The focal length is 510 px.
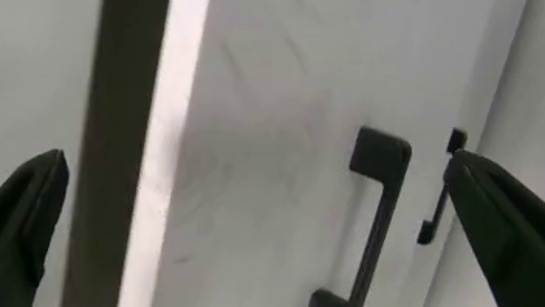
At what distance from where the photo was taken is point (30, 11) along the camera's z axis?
0.164 meters

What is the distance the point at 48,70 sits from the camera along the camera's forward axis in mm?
173

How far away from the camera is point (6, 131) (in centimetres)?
16.6

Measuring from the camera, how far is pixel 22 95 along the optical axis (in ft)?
0.551

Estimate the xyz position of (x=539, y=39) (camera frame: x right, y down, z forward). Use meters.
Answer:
(0.247, -0.104, 0.509)

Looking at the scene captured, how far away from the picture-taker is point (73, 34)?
177mm

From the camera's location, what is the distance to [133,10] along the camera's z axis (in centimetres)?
19.3

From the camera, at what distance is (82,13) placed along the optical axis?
17.8cm

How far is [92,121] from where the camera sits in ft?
0.625

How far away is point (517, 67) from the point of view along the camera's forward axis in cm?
51.2
